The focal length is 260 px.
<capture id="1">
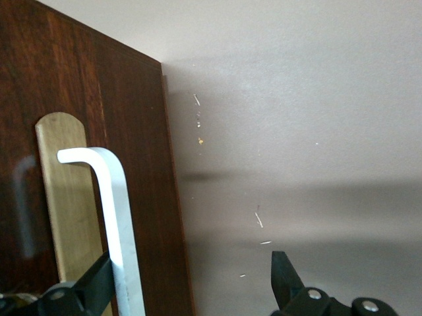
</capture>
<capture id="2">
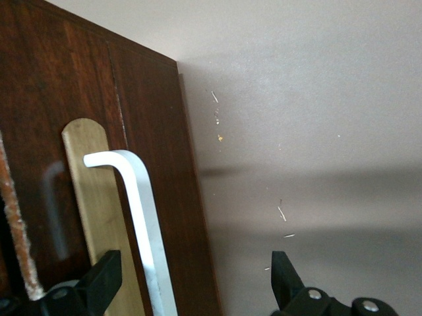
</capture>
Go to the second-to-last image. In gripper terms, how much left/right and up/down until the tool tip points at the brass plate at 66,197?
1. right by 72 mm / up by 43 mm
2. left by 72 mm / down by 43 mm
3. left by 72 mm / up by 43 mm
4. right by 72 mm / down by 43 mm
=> 3.
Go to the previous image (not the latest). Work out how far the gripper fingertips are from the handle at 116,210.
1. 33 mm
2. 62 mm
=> 2.
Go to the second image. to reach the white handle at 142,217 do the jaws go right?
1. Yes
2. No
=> 2.
